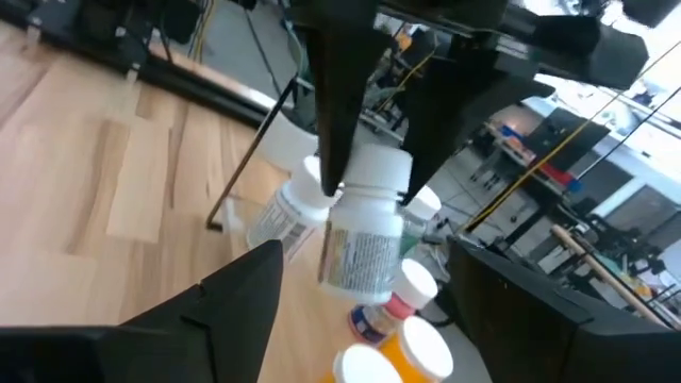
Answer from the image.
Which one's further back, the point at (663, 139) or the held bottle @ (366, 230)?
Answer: The point at (663, 139).
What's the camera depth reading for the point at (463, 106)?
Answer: 14.3 cm.
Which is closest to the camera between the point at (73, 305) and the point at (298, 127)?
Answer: The point at (73, 305).
